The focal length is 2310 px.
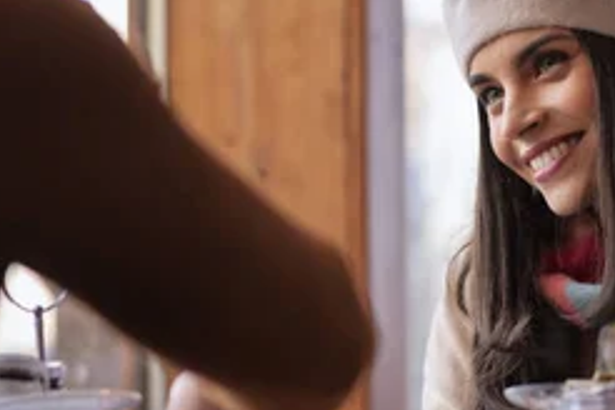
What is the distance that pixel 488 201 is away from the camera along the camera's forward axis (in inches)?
102

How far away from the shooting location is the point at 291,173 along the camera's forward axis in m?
3.67

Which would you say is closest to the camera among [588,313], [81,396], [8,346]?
[81,396]

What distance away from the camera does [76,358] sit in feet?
11.6

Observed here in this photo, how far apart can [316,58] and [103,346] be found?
1.83 ft

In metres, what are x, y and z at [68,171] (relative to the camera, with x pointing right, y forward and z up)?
(-0.15, 1.42, 0.02)

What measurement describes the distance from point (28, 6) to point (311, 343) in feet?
0.97

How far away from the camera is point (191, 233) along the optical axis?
1.46m

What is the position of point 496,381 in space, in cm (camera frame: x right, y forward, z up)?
(20, 249, -19)

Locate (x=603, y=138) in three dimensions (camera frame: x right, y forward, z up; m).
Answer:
(0.32, 2.47, 0.07)

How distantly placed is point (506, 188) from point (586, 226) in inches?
3.9

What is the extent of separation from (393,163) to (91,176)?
2387 millimetres

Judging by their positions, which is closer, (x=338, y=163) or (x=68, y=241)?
(x=68, y=241)

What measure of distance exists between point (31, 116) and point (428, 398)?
4.32ft

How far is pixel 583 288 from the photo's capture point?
250 cm

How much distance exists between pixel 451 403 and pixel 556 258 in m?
0.20

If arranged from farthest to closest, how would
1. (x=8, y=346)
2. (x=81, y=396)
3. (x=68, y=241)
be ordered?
(x=8, y=346), (x=81, y=396), (x=68, y=241)

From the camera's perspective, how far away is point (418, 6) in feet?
18.8

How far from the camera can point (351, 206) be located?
11.9 feet

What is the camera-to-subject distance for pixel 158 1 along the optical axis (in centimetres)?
378

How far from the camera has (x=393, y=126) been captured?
150 inches

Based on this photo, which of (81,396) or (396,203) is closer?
(81,396)

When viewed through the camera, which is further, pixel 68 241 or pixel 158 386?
pixel 158 386
